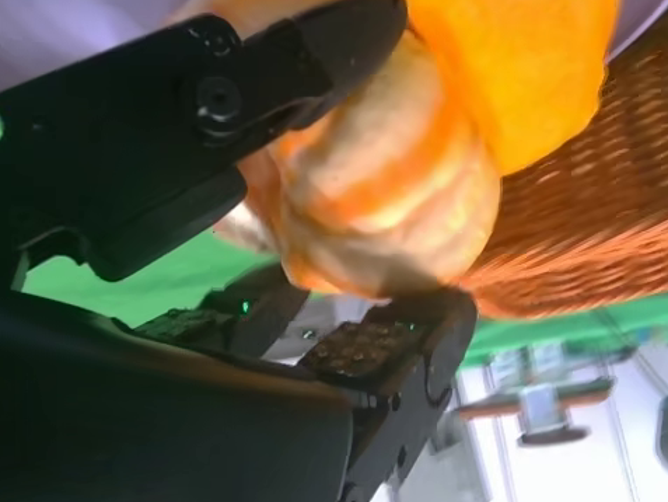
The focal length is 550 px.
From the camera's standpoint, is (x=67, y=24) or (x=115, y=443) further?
(x=67, y=24)

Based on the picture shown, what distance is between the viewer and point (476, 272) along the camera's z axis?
183 millimetres

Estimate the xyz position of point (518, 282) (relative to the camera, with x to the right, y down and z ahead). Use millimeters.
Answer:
(109, 19, 319)

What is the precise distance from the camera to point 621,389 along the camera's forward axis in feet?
5.673

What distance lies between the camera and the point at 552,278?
0.321 m

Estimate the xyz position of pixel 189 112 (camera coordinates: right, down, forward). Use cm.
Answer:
(-2.0, -2.0, 7.8)

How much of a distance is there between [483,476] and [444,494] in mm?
177

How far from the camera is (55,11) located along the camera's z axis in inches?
5.81

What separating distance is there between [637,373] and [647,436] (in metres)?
0.195

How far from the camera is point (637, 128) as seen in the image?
172 mm

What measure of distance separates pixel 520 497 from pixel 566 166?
1.845 m

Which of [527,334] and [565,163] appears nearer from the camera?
[565,163]

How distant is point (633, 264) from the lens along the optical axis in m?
0.309

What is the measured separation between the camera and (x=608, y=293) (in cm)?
31.6

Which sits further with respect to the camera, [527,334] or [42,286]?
[527,334]

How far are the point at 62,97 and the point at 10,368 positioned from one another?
3.7 cm

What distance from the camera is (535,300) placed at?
32.1 centimetres
